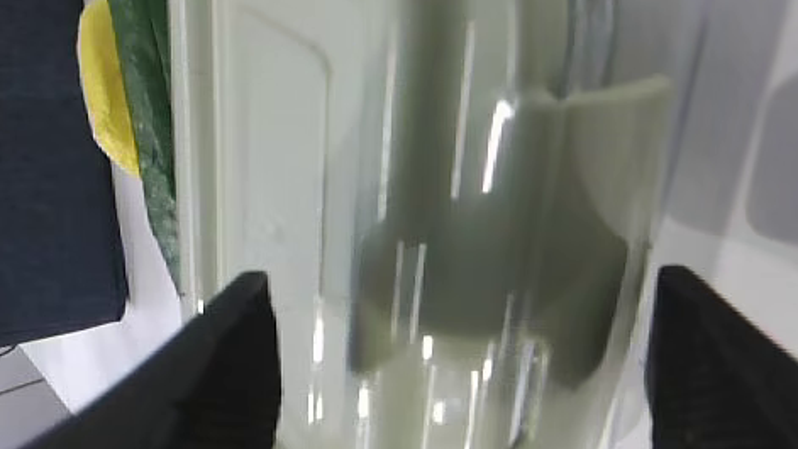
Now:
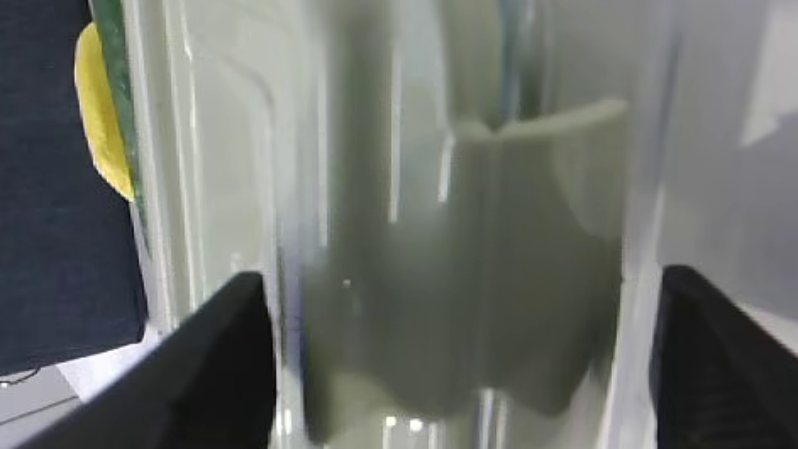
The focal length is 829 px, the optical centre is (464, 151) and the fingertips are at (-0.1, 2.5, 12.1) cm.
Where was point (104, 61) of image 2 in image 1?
[113, 34]
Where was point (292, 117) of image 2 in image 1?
[356, 86]
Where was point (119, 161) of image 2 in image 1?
[122, 135]
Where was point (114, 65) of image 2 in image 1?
[126, 37]
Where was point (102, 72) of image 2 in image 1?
[111, 44]
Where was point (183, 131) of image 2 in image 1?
[224, 99]
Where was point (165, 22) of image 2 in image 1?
out of view
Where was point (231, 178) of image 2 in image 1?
[275, 146]
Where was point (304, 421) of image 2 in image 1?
[346, 374]
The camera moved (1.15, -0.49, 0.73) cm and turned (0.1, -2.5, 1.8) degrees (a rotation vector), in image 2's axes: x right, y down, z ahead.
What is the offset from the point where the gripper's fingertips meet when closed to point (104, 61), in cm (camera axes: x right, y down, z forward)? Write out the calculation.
Same point in image 1: (113, 34)
Lens distortion: small
Corrected for the turn = (113, 34) rotated by (-0.1, 2.5, -1.8) degrees = (152, 48)
Disparity in x = 152 - 104 = 48 px
Pixels from centre = 152 - 464 = -312 px
Depth = (focal length * move right - pixels from centre * move ahead) / disparity = (829 * 1.15 - (-312) * 0.73) / 48 = (953.35 - (-227.76)) / 48 = 1181.11 / 48 = 24.6 cm
Right of the camera = (x - centre x) * depth / focal length = (104 - 464) * 24.6 / 829 = -10.7 cm
Down from the camera = (y - centre y) * depth / focal length = (61 - 151) * 24.6 / 829 = -2.7 cm
Offset = (right, down, depth) - fingertips = (-10.7, -2.7, 24.6) - (-0.1, 2.5, 12.1) = (-10.6, -5.2, 12.5) cm
Between the fingers? no
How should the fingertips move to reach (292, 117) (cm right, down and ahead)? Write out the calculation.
Same point in image 1: (356, 86)
Lens distortion: small
Corrected for the turn = (356, 86) rotated by (-0.1, 2.5, -1.8) degrees = (391, 91)
Disparity in x = 391 - 292 = 99 px
Pixels from centre = 391 - 464 = -73 px
Depth = (focal length * move right - pixels from centre * move ahead) / disparity = (829 * 1.15 - (-73) * 0.73) / 99 = (953.35 - (-53.29)) / 99 = 1006.64 / 99 = 10.2 cm
Right of the camera = (x - centre x) * depth / focal length = (292 - 464) * 10.2 / 829 = -2.1 cm
Down from the camera = (y - centre y) * depth / focal length = (117 - 151) * 10.2 / 829 = -0.4 cm
Offset = (right, down, depth) - fingertips = (-2.1, -0.4, 10.2) - (-0.1, 2.5, 12.1) = (-2.0, -2.9, -1.9) cm
Between the fingers? no
